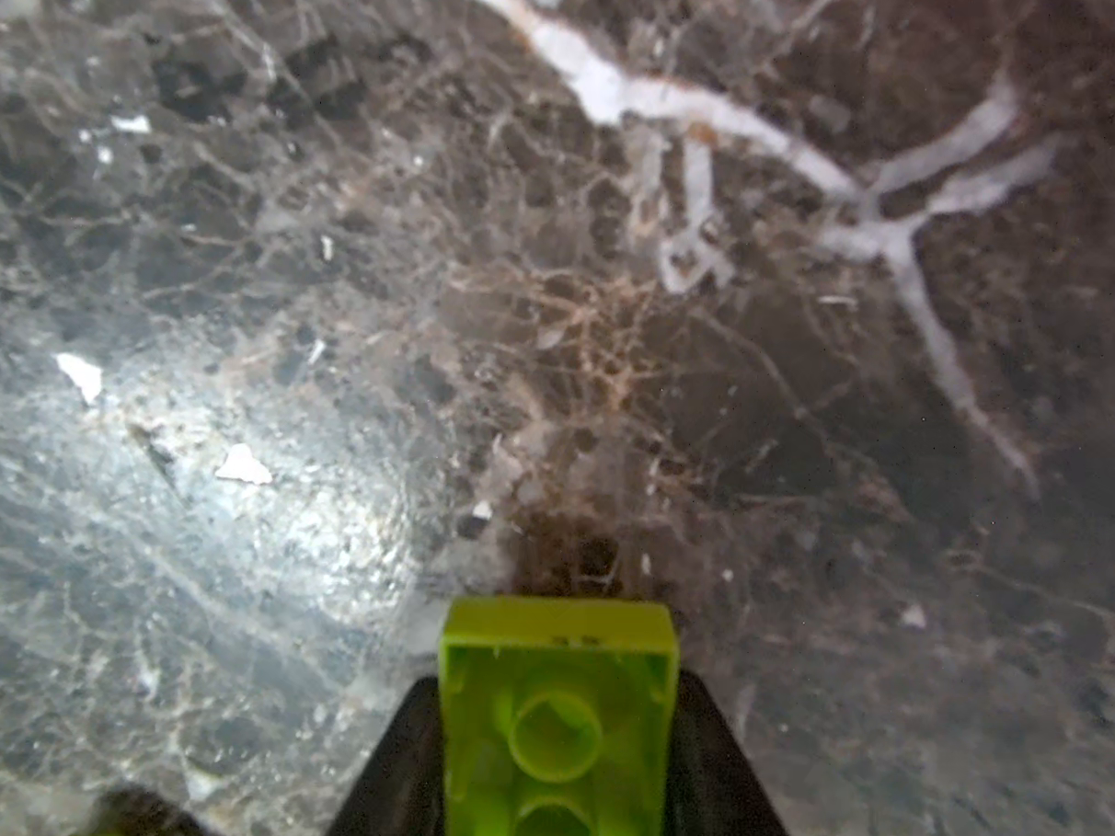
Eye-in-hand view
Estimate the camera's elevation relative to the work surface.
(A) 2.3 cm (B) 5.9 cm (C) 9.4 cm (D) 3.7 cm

(C)

